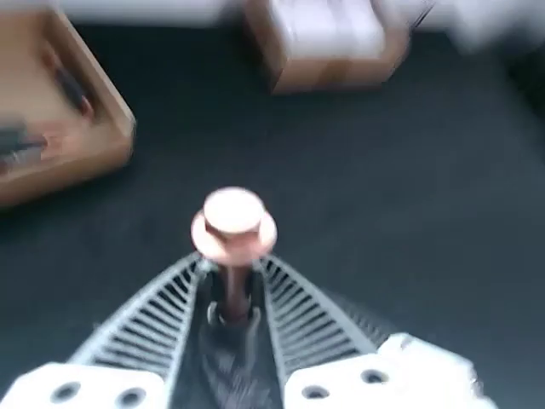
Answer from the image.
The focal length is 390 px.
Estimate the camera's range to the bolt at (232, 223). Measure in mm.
101

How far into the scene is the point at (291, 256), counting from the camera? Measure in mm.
335

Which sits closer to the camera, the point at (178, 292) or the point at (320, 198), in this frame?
point at (178, 292)

